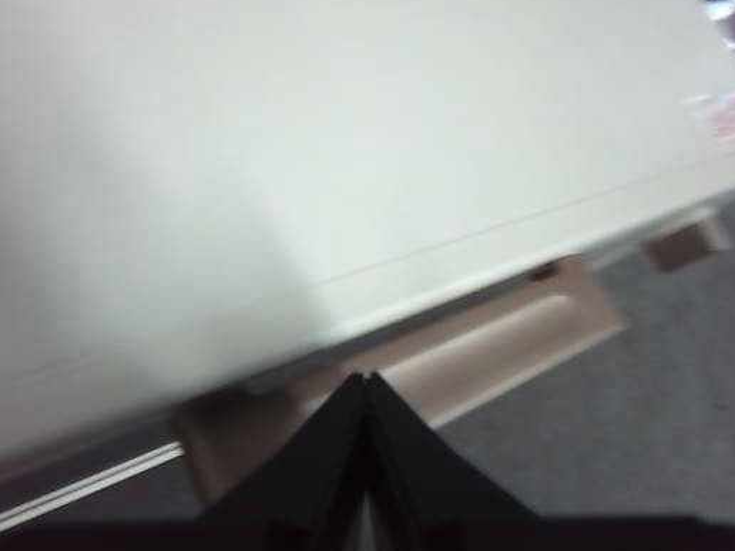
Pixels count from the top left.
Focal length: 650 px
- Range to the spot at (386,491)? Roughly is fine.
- 0.10 metres
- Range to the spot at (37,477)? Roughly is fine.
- 0.15 metres
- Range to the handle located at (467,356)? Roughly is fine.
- 0.17 metres
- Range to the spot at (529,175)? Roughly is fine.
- 0.19 metres
